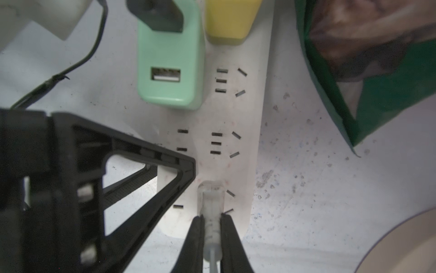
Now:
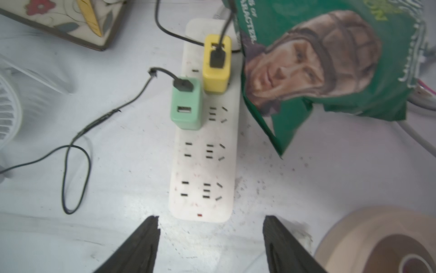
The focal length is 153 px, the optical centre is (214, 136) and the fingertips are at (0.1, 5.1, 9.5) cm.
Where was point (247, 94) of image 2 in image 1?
[313, 35]
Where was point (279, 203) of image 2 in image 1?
[322, 203]
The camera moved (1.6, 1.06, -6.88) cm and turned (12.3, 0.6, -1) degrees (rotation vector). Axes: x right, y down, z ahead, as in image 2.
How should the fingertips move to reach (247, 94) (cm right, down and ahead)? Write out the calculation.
In image 1: (313, 35)
Lens distortion: small
With the camera's turn undone = (313, 35) rotated by (-12.3, -0.6, 1) degrees = (302, 79)
Parallax in x = 302 - 247 = 55 px
Pixels from centre = 302 - 214 = 88 px
Depth = (focal length * move right - pixels from centre * move ahead) / parallax = (153 * 1.6 - 88 * (-6.88)) / 55 = (244.8 - (-605.44)) / 55 = 850.24 / 55 = 15.5 cm
Right of the camera: about 3.4 cm
Down from the camera: about -4.0 cm
Offset = (right, down, depth) - fingertips = (3.4, -4.0, 15.5) - (0.1, 5.1, 9.5) = (3.3, -9.1, 6.0) cm
Would the fingertips close on that exact spot? no
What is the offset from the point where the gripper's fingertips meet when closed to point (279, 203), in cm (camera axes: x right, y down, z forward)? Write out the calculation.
In image 1: (322, 203)
Lens distortion: small
With the camera's turn undone = (322, 203) rotated by (-12.3, -0.6, 1) degrees = (332, 248)
Parallax in x = 332 - 279 = 53 px
Pixels from centre = 332 - 214 = 118 px
Depth = (focal length * move right - pixels from centre * move ahead) / parallax = (153 * 1.6 - 118 * (-6.88)) / 53 = (244.8 - (-811.84)) / 53 = 1056.64 / 53 = 19.9 cm
Right of the camera: about 8.6 cm
Down from the camera: about 8.2 cm
Offset = (right, down, depth) - fingertips = (8.6, 8.2, 19.9) - (0.1, 5.1, 9.5) = (8.5, 3.1, 10.4) cm
Would the fingertips close on that exact spot? no
